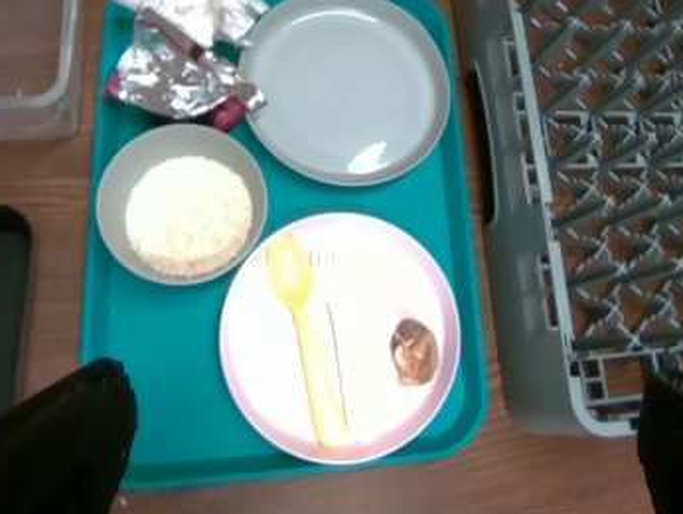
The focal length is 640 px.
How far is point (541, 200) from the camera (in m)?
0.48
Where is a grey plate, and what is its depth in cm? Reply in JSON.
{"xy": [344, 87], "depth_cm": 57.4}
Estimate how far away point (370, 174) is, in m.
0.55
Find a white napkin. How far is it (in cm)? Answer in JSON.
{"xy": [200, 4], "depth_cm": 53.0}
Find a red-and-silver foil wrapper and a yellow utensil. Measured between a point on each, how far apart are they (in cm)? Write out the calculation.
Red-and-silver foil wrapper: pixel (172, 80), depth ~ 50.7 cm
Yellow utensil: pixel (304, 346), depth ~ 49.4 cm
Gap across the image ~ 23.3 cm
Depth gap = 50.7 - 49.4 = 1.3 cm
Straight-line distance = sqrt(gap across the image**2 + depth gap**2) = sqrt(23.3**2 + 1.3**2) = 23.3 cm
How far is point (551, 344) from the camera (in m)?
0.46
